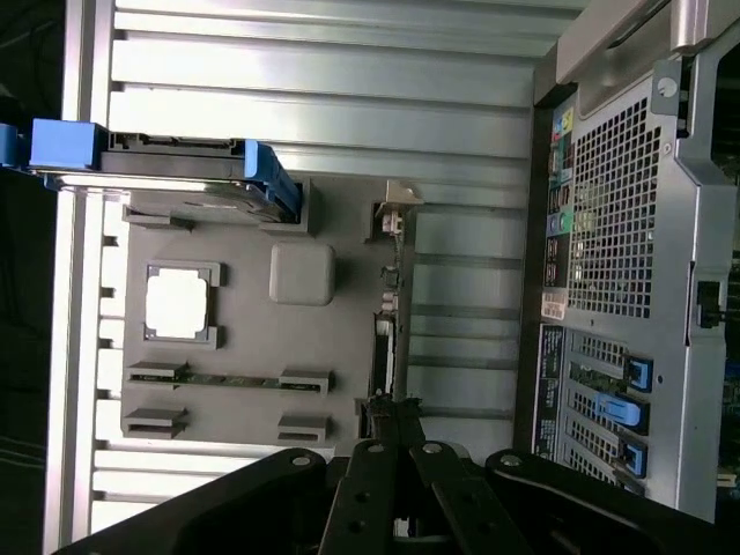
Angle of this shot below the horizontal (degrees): 89°
